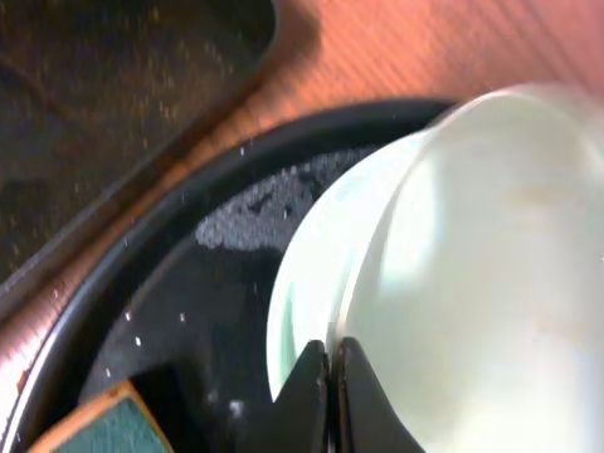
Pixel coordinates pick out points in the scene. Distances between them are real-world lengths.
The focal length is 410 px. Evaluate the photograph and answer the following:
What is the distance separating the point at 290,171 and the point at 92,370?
12.0 cm

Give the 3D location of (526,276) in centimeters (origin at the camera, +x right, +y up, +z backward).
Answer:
(6.7, -1.5, -11.8)

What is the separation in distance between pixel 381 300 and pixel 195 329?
10.5cm

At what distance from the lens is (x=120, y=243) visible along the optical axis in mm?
171

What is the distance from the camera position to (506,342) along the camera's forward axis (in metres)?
0.114

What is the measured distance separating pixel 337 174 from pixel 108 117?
109 mm

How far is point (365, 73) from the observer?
0.207 meters

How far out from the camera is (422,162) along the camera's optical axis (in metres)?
0.110

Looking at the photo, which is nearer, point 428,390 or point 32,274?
point 428,390

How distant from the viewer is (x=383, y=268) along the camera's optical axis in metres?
0.110

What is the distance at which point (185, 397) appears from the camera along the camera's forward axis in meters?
0.182

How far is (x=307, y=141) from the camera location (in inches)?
7.08

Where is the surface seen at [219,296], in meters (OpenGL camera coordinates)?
(-0.037, -0.031, -0.187)

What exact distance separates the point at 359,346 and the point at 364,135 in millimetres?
119

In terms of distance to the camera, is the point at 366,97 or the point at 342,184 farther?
the point at 366,97

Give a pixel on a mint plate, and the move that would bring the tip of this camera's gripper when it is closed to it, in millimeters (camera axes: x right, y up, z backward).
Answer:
(520,277), offset (59, 19, -23)

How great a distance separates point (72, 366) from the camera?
0.171 metres

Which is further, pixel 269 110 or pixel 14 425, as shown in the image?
pixel 269 110
